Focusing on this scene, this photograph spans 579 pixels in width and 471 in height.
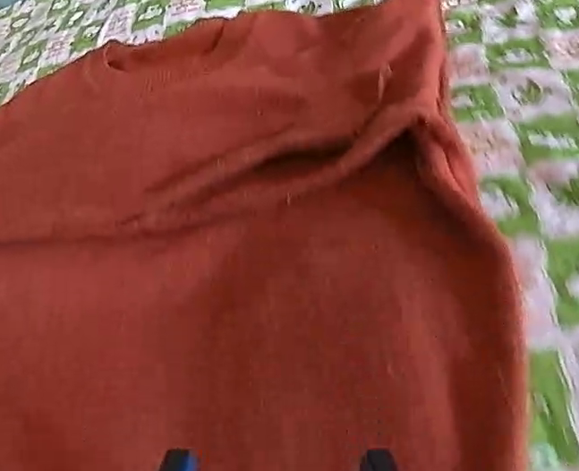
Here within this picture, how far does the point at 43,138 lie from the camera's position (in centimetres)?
35.9

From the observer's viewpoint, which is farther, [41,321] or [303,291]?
[41,321]

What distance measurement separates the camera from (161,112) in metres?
0.34

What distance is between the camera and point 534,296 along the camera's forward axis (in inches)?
7.25

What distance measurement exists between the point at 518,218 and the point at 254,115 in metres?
0.17

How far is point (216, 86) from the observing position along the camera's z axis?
1.211 feet

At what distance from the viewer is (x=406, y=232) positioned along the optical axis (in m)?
0.22

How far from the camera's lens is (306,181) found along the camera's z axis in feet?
0.86

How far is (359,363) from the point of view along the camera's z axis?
0.18 metres

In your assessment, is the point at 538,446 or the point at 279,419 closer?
the point at 538,446

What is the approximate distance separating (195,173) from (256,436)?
146 mm

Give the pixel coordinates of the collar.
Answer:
[174,47]

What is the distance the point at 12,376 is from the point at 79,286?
58 millimetres

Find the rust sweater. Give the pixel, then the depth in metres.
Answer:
[192, 307], 0.235 metres

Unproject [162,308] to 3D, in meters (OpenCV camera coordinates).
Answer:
(-0.057, 0.032, 0.241)

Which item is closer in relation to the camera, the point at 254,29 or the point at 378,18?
the point at 378,18

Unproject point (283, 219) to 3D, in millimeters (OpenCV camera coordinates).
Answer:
(-3, -7, 255)

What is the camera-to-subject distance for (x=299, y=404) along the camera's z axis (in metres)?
0.18

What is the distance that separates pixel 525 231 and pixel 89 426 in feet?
0.64
